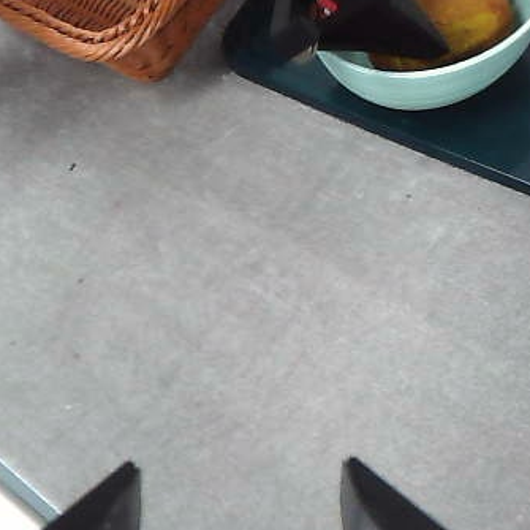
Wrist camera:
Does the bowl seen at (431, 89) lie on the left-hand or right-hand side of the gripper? right
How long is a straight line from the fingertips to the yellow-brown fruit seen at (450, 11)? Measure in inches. 11.4 inches
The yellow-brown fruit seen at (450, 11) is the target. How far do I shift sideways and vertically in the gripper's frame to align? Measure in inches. right: 3.9 inches / up: 3.2 inches
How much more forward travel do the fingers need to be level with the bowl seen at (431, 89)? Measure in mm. 237 millimeters
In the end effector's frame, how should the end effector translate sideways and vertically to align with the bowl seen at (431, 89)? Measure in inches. right: 3.5 inches / up: 1.9 inches
